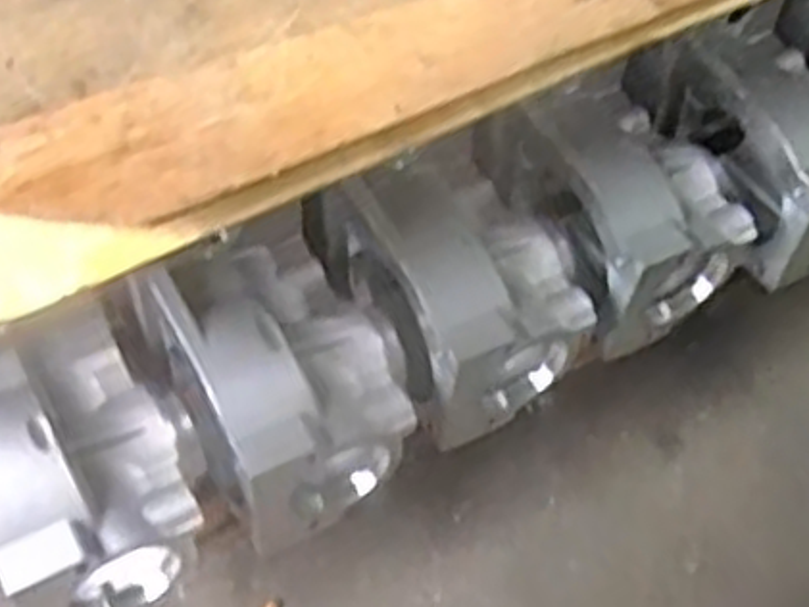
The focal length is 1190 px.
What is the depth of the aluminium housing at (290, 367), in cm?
86.8
